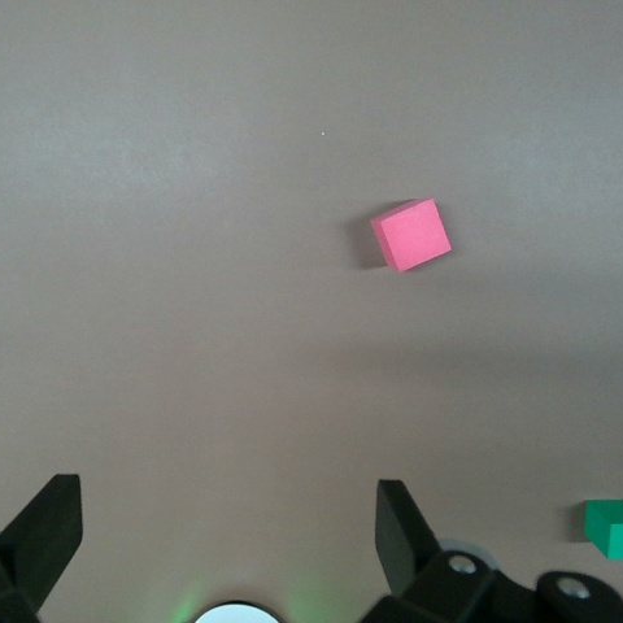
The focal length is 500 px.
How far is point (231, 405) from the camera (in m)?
0.645
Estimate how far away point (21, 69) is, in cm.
56.9
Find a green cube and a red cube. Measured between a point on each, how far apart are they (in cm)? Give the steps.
Green cube: pixel (619, 527), depth ≈ 60.2 cm
Red cube: pixel (412, 234), depth ≈ 53.0 cm
Gap in the image plane ≈ 43.8 cm
Depth gap = 60.2 − 53.0 = 7.2 cm
Distance = √(gap in the image plane² + depth gap²) = √(43.8² + 7.2²) = 44.4 cm
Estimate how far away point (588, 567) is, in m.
0.669
